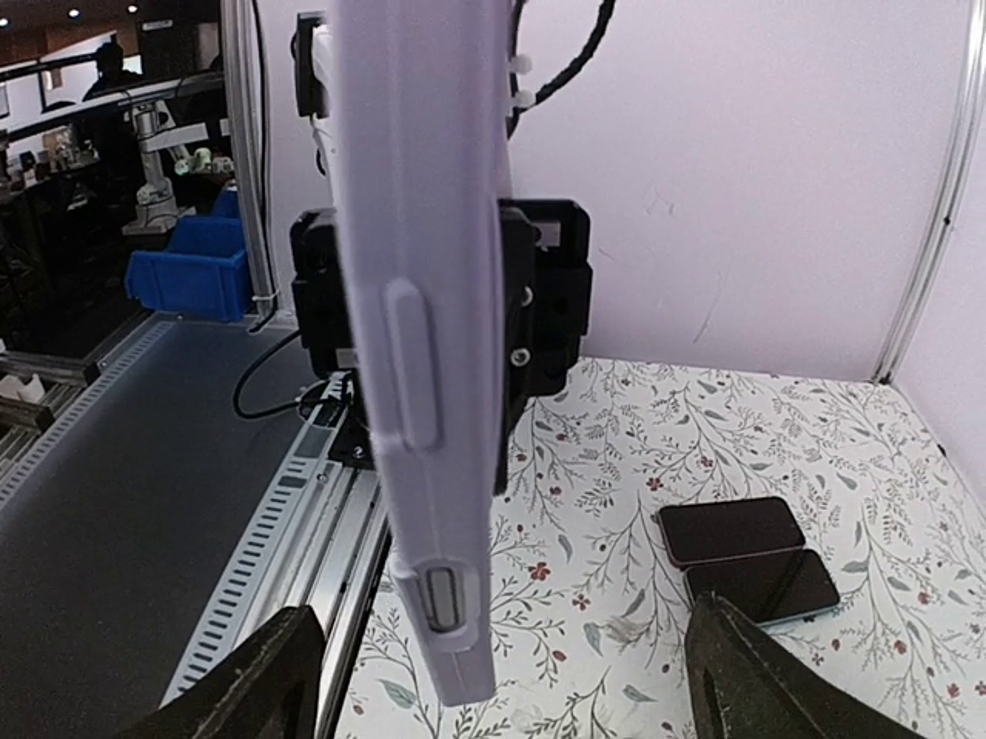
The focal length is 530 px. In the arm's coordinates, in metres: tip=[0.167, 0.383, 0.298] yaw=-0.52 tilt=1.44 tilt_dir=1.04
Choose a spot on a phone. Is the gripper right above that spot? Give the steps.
Phone: pixel (706, 531)
Where the gripper would land: below the picture
Offset right in the picture: about 0.211 m
Offset up in the picture: about 0.245 m
Picture right, in the arm's axes = (cos(yaw), sin(yaw)) = (cos(-0.52), sin(-0.52)) = (0.868, -0.497)
Picture up, in the arm's axes = (-sin(yaw), cos(yaw)) = (0.497, 0.868)
Move = offset right * picture right + offset up * picture up = 0.211 * (0.868, -0.497) + 0.245 * (0.497, 0.868) = (0.305, 0.108) m
Goal = tip + move = (0.167, 0.383) + (0.305, 0.108) = (0.472, 0.491) m
Distance to move = sqrt(0.305^2 + 0.108^2) = 0.324 m
Lined up (within 0.02 m)? 0.324 >= 0.02, so no
